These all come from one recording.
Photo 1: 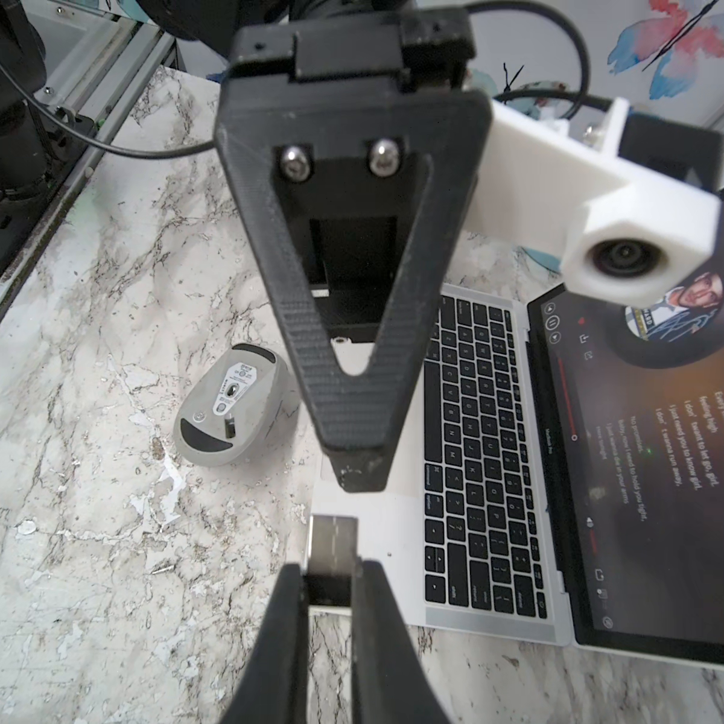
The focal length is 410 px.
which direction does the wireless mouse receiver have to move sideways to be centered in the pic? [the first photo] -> Right.
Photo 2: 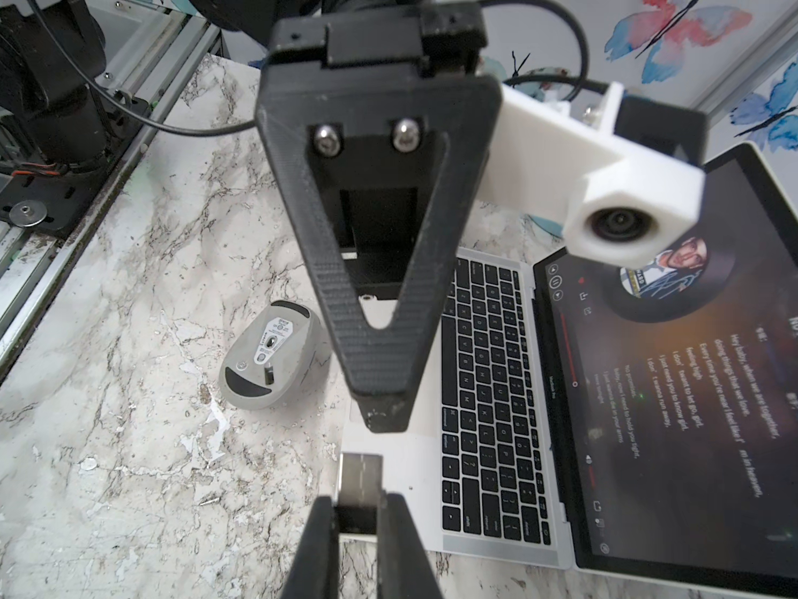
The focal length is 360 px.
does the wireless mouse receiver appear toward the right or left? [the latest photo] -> Left.
